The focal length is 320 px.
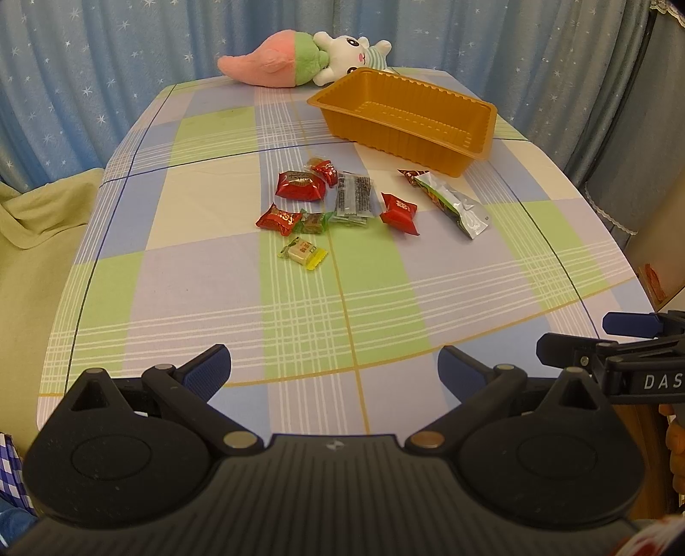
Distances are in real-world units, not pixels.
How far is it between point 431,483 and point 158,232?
0.406 metres

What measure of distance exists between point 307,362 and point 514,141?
1.878 ft

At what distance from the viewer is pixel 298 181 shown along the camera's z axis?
1.220 ft

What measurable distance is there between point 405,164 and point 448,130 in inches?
6.23

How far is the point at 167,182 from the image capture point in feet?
1.378

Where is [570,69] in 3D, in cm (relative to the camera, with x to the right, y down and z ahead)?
(96.0, -82.4, 83.1)

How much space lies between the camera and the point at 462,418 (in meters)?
0.066

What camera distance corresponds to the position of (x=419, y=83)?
0.506 m

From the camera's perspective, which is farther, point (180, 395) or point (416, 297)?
point (416, 297)

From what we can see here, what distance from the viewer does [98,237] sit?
35.4cm

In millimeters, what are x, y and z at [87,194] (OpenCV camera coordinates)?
(-779, -242, 765)

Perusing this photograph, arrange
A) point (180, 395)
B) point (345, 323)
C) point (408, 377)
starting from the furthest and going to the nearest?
point (345, 323) → point (408, 377) → point (180, 395)

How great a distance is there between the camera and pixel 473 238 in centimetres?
36.2

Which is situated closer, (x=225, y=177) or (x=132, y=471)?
(x=132, y=471)

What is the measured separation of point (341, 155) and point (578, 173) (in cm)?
134.5

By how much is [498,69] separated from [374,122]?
2.707 feet

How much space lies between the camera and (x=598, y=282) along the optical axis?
328 mm

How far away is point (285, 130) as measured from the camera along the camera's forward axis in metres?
0.501

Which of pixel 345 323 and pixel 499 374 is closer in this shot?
pixel 499 374

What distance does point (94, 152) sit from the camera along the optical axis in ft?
2.638

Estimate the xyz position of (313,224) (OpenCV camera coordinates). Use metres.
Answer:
(-0.023, -0.052, 0.352)

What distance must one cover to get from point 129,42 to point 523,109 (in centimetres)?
140.5

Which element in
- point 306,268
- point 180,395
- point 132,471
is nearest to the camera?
point 132,471
